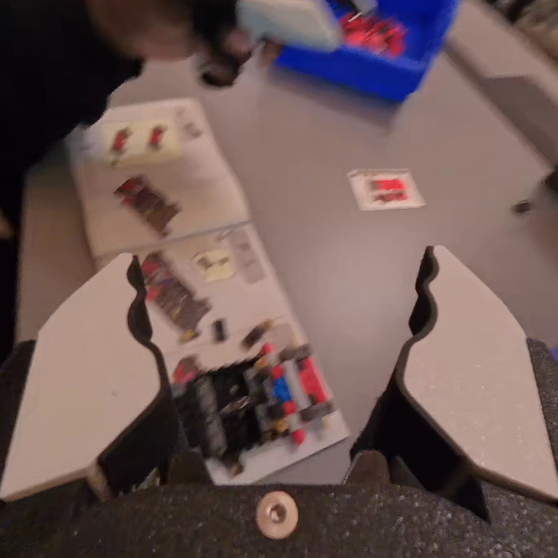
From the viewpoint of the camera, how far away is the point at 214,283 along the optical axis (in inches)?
10.99

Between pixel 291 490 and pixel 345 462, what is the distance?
202mm

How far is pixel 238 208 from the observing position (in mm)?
308

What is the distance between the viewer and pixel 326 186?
356mm

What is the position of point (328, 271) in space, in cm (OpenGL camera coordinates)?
(4.3, 0.7, -30.4)

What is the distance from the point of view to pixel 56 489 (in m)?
0.058

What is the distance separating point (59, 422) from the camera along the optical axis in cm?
6.7

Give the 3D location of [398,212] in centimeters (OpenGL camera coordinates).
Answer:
(12.0, 6.7, -35.1)

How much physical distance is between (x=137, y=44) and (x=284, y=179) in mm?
163

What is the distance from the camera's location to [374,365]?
0.876 feet

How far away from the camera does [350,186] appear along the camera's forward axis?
0.361 meters

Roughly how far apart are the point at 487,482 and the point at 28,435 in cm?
8.0

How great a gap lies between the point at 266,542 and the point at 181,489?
14 millimetres

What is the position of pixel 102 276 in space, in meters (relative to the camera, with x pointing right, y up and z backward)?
(-0.053, 0.001, -0.107)

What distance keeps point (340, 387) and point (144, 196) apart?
0.224m

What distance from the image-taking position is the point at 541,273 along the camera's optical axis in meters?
0.338

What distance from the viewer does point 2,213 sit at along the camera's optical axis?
317 mm
